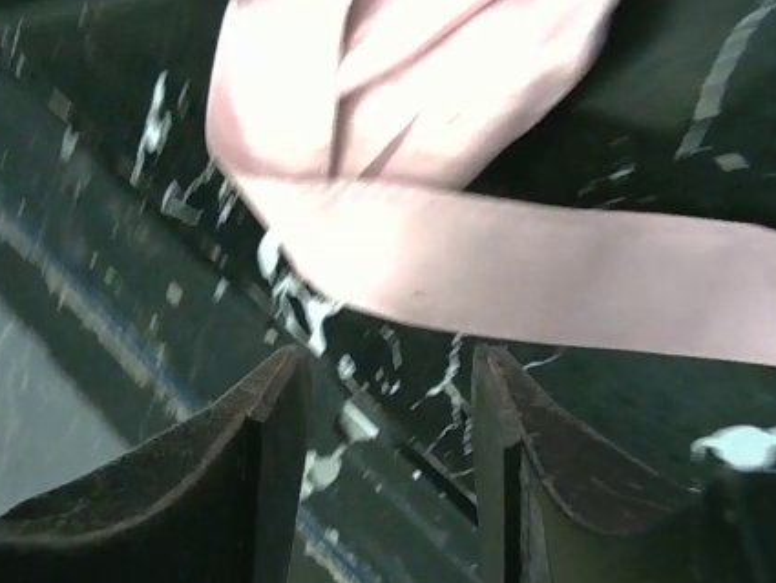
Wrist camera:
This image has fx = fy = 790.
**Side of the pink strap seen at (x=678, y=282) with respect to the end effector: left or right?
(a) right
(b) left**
a

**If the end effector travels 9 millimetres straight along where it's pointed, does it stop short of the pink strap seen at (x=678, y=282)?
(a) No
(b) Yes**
b

